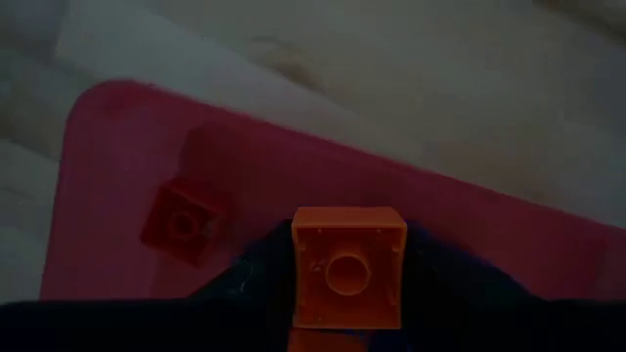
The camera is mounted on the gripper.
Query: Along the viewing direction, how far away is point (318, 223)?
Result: Around 8.9 centimeters.
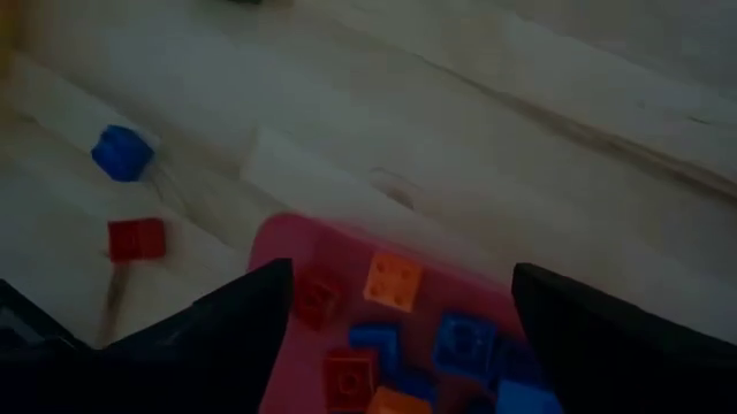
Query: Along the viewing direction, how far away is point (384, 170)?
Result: Around 25.6 centimeters.
